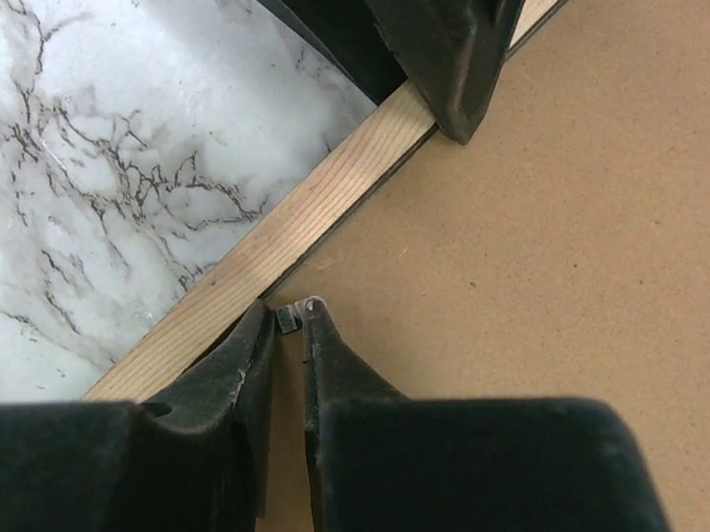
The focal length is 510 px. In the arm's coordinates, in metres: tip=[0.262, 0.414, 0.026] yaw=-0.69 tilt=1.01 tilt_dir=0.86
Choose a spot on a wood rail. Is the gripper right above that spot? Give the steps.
Wood rail: at (274, 238)
Spot straight below the gripper: (297, 314)
Offset right in the image ~ -0.006 m
Offset up in the image ~ 0.022 m
Image right, in the arm's axes = (cos(yaw), sin(yaw)) = (cos(-0.69), sin(-0.69)) = (0.771, -0.637)
Image up, in the arm's axes = (-sin(yaw), cos(yaw)) = (0.637, 0.771)
Move = offset right * image right + offset up * image up = -0.006 * (0.771, -0.637) + 0.022 * (0.637, 0.771) = (0.009, 0.021) m
Target = tip + move = (0.262, 0.414) + (0.009, 0.021) = (0.271, 0.435) m
Length of the move = sqrt(0.009**2 + 0.021**2) = 0.023 m
Lined up (within 0.02 m)? 0.023 >= 0.02, so no
